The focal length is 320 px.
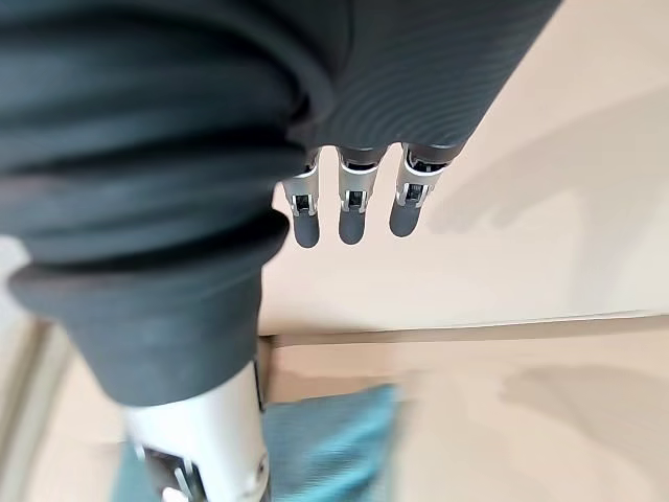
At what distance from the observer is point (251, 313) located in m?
0.075

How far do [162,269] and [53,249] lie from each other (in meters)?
0.018

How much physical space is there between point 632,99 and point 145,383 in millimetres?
241

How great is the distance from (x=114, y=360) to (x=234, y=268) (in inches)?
1.29

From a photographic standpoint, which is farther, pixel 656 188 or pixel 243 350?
pixel 656 188

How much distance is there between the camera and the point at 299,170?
6.7cm

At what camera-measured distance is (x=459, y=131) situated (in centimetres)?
8.4

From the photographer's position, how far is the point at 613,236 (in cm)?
21.9

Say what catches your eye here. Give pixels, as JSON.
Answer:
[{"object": "blue cushion", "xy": [335, 454]}]

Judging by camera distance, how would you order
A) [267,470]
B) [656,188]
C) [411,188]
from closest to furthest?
[267,470]
[411,188]
[656,188]

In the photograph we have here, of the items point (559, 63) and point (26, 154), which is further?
point (559, 63)

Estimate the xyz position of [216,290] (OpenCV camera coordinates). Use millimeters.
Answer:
(-22, 5, 63)

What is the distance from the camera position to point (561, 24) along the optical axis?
0.143 meters

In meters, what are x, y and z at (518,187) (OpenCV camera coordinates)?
(0.127, -0.050, 0.208)

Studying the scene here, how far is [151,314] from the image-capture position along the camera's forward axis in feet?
0.195

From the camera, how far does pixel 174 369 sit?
0.068 m

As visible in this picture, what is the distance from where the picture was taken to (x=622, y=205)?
7.78 inches

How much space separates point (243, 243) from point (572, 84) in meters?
0.192
